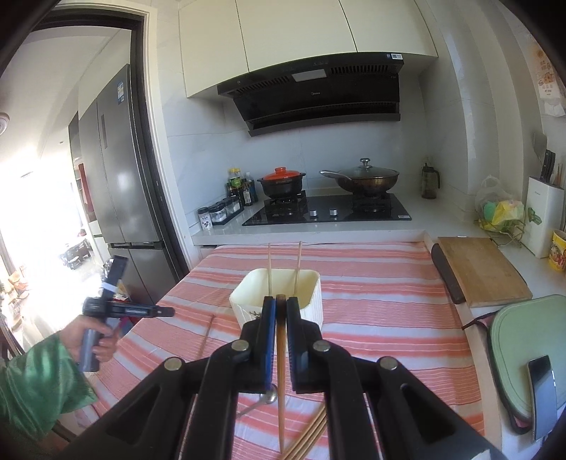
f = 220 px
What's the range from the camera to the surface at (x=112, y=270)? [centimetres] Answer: 27.8 cm
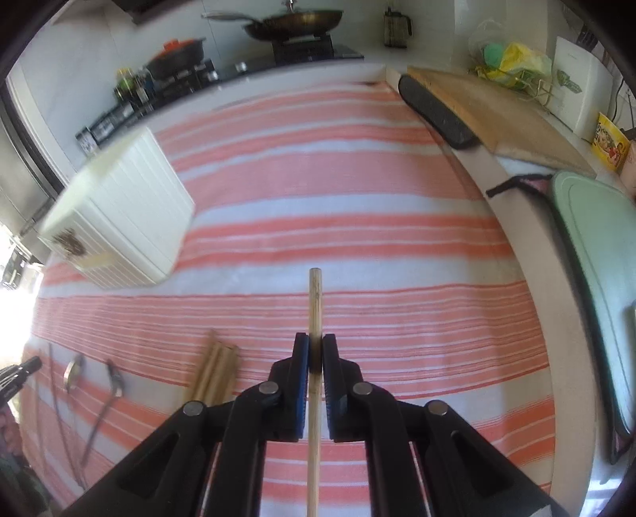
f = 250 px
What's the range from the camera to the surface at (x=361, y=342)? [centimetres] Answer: 16.2 cm
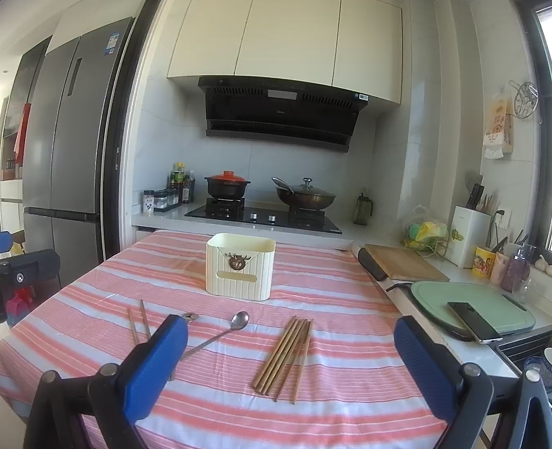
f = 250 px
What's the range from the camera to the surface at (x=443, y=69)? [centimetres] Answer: 91.7 cm
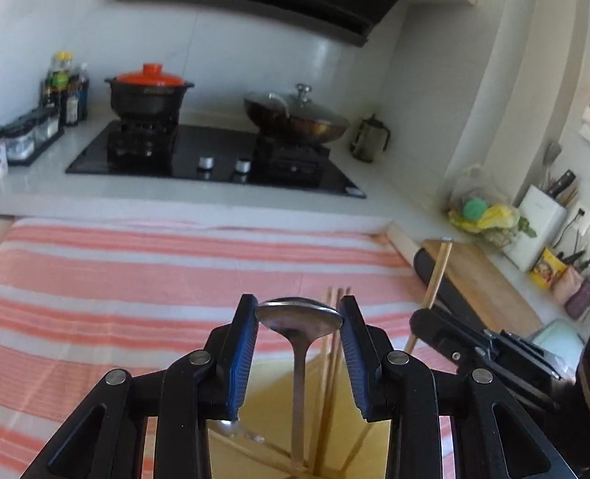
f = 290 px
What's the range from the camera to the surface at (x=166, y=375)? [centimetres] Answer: 6.6 cm
